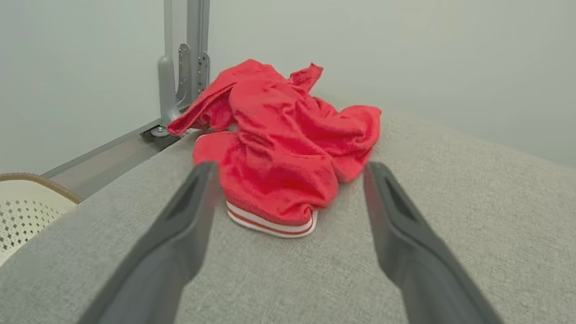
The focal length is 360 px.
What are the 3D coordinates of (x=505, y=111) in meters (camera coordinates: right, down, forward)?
(0.414, -0.096, 0.690)

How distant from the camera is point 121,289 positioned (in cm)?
6.8

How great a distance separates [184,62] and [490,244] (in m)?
0.759

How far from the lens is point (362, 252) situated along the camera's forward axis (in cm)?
26.1

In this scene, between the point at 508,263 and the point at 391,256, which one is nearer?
the point at 391,256

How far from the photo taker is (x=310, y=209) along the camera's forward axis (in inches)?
10.37

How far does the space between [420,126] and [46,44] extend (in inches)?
22.40

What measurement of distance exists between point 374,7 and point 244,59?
1.048 ft

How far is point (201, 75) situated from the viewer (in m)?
0.915

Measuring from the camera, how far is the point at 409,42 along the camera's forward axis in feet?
2.304

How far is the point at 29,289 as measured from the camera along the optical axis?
213mm

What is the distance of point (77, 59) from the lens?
23.81 inches

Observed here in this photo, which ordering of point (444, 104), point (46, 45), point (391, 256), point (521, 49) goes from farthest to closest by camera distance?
point (444, 104) > point (521, 49) > point (46, 45) > point (391, 256)

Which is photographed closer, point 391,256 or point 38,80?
point 391,256

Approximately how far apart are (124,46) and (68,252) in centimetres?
56.0

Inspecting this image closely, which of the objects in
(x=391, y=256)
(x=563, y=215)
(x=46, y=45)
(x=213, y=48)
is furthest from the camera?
(x=213, y=48)

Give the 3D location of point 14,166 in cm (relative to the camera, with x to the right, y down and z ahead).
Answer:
(-45.3, 0.8, 57.8)

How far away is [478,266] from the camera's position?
10.35 inches

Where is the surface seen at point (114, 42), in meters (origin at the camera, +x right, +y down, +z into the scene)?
(-0.325, -0.224, 0.660)

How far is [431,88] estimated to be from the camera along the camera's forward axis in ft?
2.375

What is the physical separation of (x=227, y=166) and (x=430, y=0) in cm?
56.4

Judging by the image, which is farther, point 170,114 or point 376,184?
point 170,114

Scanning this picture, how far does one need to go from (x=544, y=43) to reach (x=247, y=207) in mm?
641
